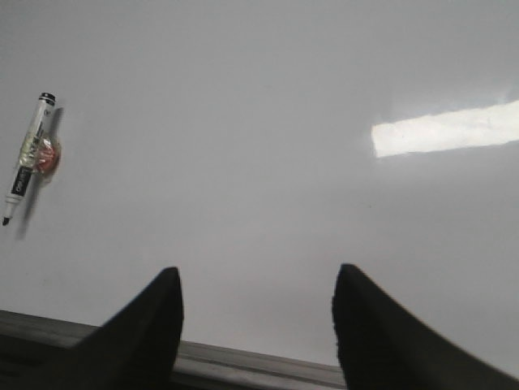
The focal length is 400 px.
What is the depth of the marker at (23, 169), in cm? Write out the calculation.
Physical size ≈ 14.0 cm
Endpoints: (4, 225), (49, 93)
Apparent size = √((49 - 4)² + (225 - 93)²) = 139 px
Distance from the camera = focal length × physical size / apparent size = 400 × 14.0 / 139 = 40.3 cm
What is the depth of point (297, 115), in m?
0.307
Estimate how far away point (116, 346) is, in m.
0.074
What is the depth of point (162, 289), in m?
0.097
